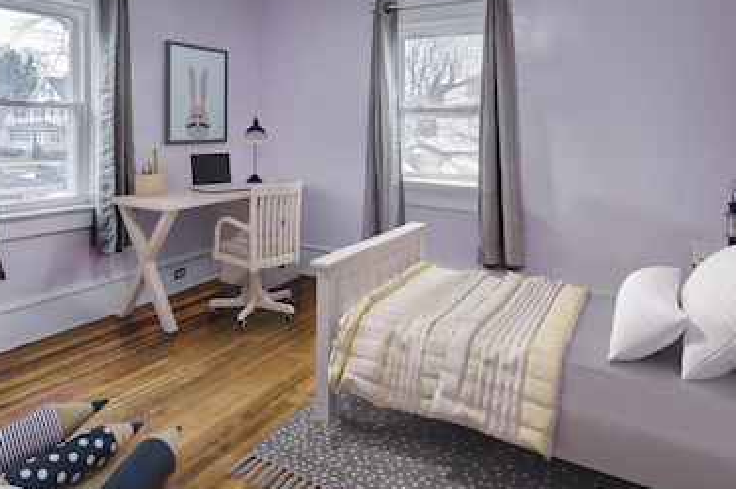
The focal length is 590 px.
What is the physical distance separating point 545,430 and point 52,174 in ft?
9.72

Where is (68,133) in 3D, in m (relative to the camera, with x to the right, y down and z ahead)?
(-1.83, -0.68, 3.37)

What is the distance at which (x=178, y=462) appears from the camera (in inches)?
84.3

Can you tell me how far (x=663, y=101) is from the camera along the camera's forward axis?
3.51 m

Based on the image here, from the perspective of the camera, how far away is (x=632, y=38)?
3.53m

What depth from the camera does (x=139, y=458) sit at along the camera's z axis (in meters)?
1.94

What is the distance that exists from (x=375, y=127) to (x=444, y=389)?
246 centimetres

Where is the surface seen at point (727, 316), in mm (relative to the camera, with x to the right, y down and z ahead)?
(1017, 198, 1879)

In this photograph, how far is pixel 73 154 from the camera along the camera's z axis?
3.42 metres

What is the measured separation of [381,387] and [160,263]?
2.43 meters

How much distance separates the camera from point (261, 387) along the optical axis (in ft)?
9.20

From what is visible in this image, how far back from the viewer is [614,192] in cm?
370

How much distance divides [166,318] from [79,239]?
729 mm

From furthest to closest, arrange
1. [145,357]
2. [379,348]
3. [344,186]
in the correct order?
1. [344,186]
2. [145,357]
3. [379,348]

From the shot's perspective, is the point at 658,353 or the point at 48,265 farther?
the point at 48,265

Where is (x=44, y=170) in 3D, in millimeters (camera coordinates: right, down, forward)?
(-1919, -436, 3283)

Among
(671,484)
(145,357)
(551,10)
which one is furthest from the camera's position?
(551,10)

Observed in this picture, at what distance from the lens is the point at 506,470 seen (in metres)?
2.24

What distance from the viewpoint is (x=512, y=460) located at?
7.55ft

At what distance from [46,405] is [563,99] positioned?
3.26m

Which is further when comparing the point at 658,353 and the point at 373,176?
the point at 373,176

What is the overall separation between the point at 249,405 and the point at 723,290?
1809mm

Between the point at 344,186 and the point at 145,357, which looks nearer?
the point at 145,357
